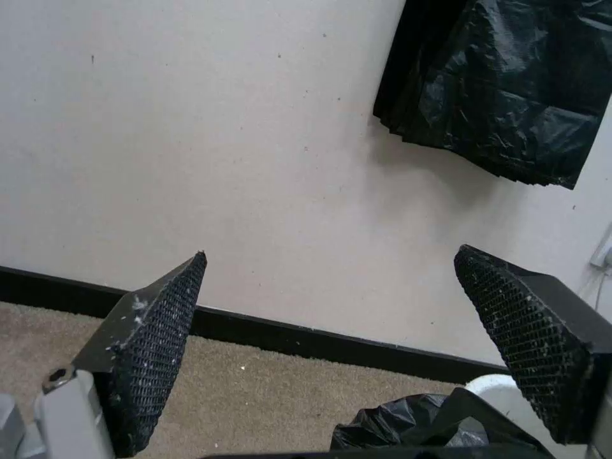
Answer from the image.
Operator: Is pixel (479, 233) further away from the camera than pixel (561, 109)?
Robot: yep
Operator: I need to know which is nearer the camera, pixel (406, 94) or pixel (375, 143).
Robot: pixel (406, 94)
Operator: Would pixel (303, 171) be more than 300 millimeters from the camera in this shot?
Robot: yep
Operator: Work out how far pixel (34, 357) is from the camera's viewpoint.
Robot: approx. 505 millimeters
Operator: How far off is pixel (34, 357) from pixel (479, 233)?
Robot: approx. 826 millimeters
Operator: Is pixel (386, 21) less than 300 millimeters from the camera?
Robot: nope
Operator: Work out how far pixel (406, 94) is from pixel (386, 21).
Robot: approx. 106 millimeters
